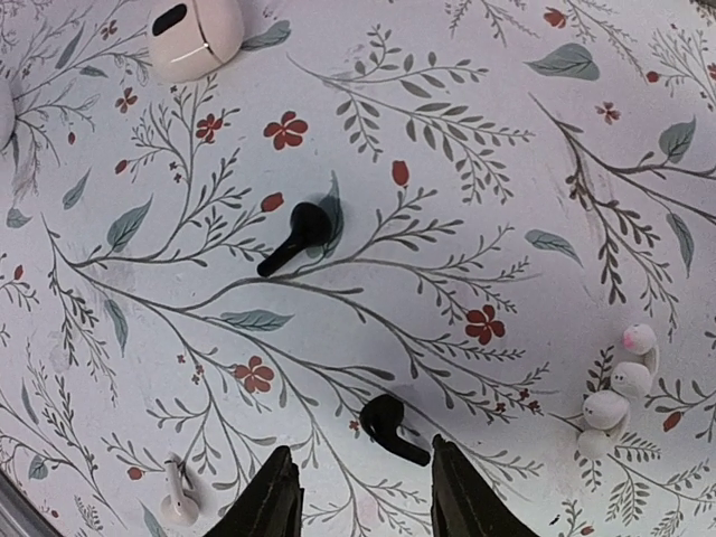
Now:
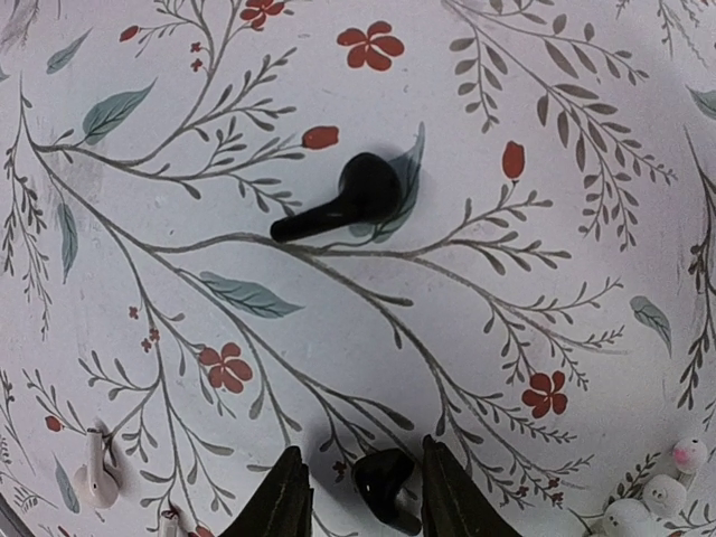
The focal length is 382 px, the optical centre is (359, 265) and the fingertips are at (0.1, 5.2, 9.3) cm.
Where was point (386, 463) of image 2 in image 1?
[381, 406]
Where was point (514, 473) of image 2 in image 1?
[486, 394]
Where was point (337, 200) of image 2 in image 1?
[290, 237]
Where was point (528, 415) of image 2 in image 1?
[477, 344]
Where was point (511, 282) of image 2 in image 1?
[425, 253]
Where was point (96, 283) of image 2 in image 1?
[148, 347]
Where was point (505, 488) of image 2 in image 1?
[484, 408]
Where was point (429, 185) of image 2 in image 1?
[349, 209]
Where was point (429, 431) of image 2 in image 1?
[406, 377]
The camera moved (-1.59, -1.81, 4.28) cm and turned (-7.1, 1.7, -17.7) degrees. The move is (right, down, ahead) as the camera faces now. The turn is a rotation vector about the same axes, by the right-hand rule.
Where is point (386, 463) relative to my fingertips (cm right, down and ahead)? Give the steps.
In image 1: (381, 406)
Lens distortion: too large to triangulate
Depth by eye ≈ 8.9 cm
Right of the camera ≈ 0.7 cm
Down from the camera ≈ 5.1 cm
From the fingertips = (right, down, depth) - fingertips = (0.7, 5.1, 8.9) - (0.1, 5.2, 9.3) = (0.6, -0.1, -0.4) cm
Between the fingers? yes
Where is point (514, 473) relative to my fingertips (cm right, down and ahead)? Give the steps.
In image 1: (486, 394)
Lens distortion: too large to triangulate
Depth by eye ≈ 9.2 cm
Right of the camera ≈ 4.4 cm
Down from the camera ≈ 6.0 cm
From the fingertips = (right, down, depth) - fingertips = (4.4, 6.0, 9.2) - (0.1, 5.2, 9.3) = (4.3, 0.8, -0.1) cm
Between the fingers? maybe
